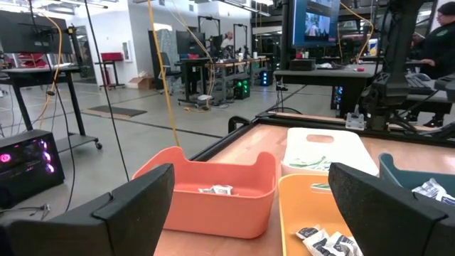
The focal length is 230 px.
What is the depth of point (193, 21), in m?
4.584
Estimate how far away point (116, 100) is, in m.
4.199
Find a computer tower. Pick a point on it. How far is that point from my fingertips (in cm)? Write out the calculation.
Where the fingertips would meet: pixel (250, 170), depth ≈ 11.0 cm
Computer tower: pixel (28, 160), depth ≈ 164.7 cm
Ahead = object depth - fingertip depth = 164.7 - 11.0 = 153.7 cm
Right of the fingertips ≈ -146.2 cm
Down from the fingertips ≈ 20.0 cm
Straight-line distance = √(ahead² + right² + down²) = √(153.7² + (-146.2)² + 20.0²) = 213.1 cm
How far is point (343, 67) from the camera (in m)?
1.142
